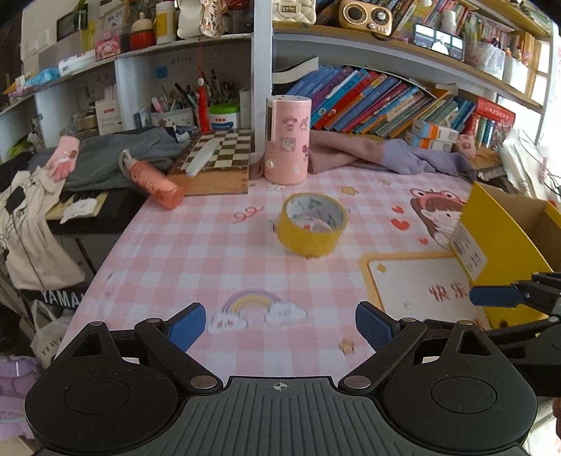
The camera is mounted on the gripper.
Q: Depth estimate for the pink cylinder, please. A rough figure will do. Answer in a sentence.
A: The camera is separated from the pink cylinder by 42 centimeters.
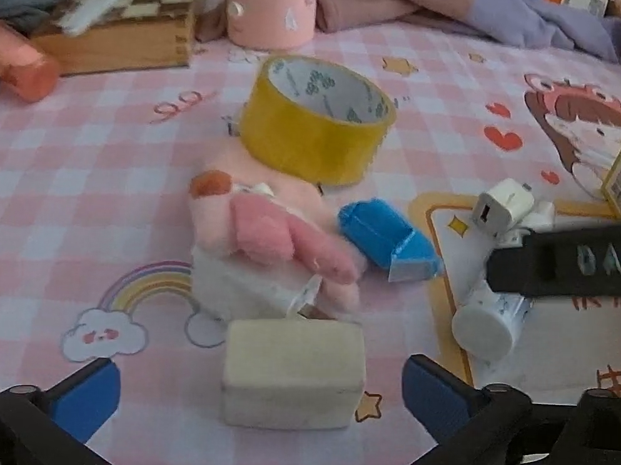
Q: Depth estimate for the chessboard box @ 148,30, please. A rough figure will do. Answer in a sentence.
A: The camera is separated from the chessboard box @ 148,30 by 35 centimeters.
